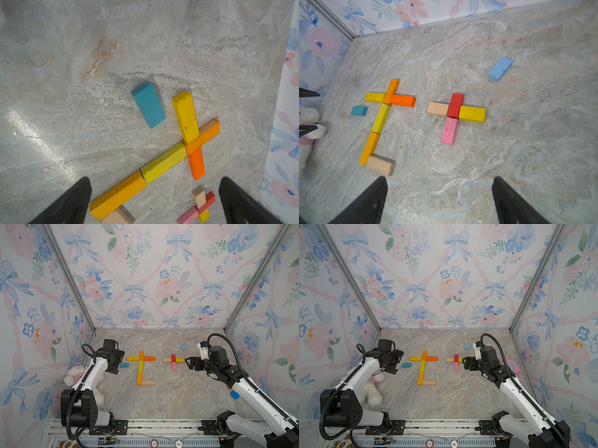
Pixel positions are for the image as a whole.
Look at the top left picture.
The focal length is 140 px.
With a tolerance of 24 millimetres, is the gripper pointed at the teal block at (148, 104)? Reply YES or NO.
YES
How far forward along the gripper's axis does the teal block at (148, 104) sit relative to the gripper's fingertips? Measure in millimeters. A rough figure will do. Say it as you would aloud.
One hundred three millimetres
